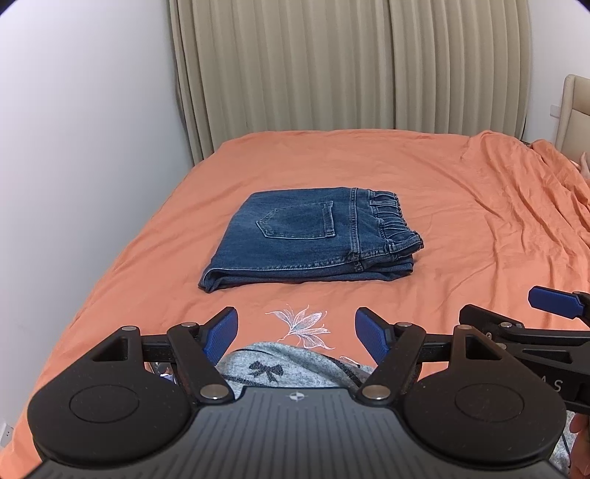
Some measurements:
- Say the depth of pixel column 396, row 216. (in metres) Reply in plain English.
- From the viewpoint of this photo, pixel column 396, row 216 is 0.542 metres away.
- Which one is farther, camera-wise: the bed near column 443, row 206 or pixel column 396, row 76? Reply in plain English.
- Of the bed near column 443, row 206 and pixel column 396, row 76, the one farther from the camera is pixel column 396, row 76.
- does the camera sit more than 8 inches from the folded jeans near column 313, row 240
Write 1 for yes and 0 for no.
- 1
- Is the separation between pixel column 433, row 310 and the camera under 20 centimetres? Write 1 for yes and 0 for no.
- 0
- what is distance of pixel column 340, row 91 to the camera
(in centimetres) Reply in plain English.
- Measured from the camera, pixel column 340, row 91 is 146.9 centimetres away.
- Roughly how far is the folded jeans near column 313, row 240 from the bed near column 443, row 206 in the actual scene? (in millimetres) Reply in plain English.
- The estimated distance from the bed near column 443, row 206 to the folded jeans near column 313, row 240 is 378 millimetres.
